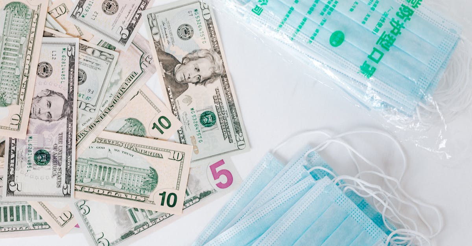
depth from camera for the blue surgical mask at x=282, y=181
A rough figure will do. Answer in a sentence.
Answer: Relative to the camera, the blue surgical mask at x=282, y=181 sits at a depth of 48 cm.
